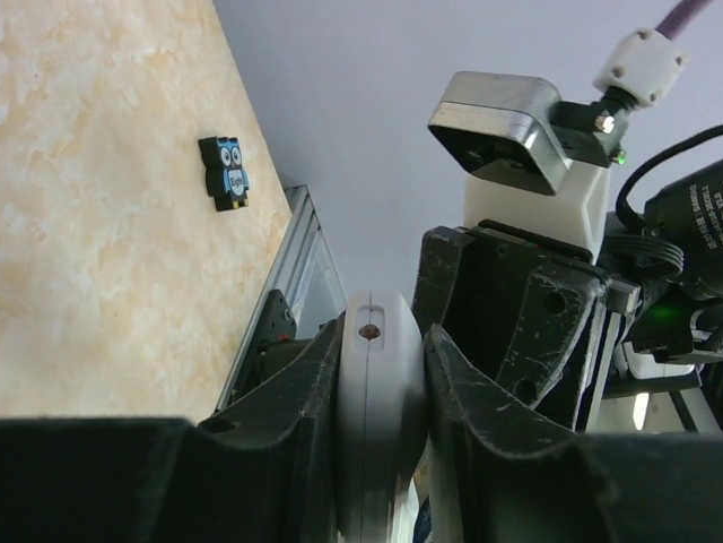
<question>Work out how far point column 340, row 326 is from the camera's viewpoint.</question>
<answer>13.5 cm.</answer>
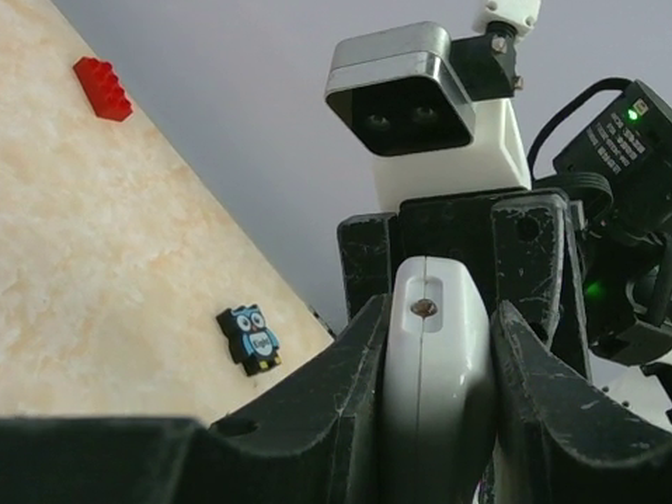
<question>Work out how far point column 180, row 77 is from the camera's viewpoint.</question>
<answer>76.6 cm.</answer>
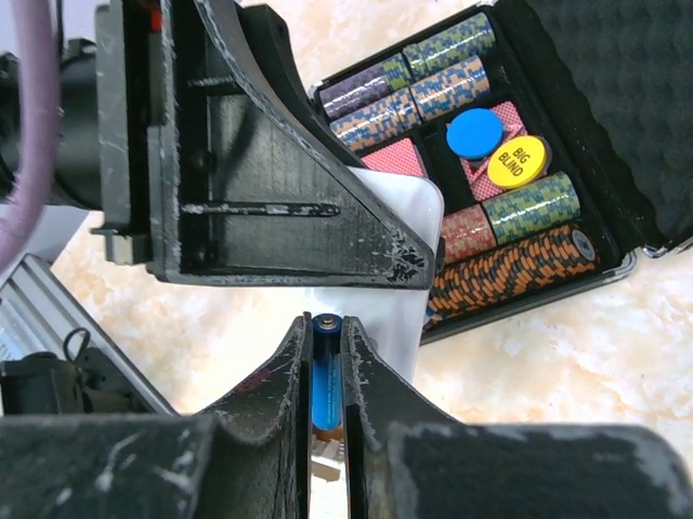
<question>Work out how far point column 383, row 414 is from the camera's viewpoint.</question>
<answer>7.7 cm.</answer>
